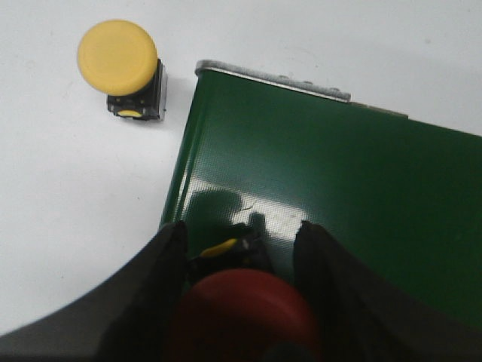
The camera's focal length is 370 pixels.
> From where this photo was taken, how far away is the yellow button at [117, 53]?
7.2in
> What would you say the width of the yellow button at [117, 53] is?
1.5in
